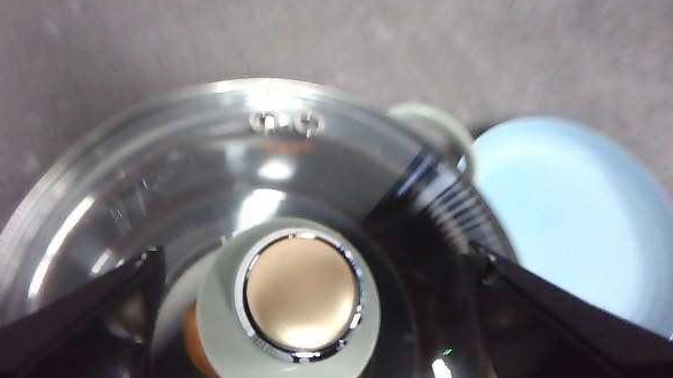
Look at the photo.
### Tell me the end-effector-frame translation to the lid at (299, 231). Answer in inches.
left: 0.2 inches, down: 0.8 inches, forward: 2.0 inches

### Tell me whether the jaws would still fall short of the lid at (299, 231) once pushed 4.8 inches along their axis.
no

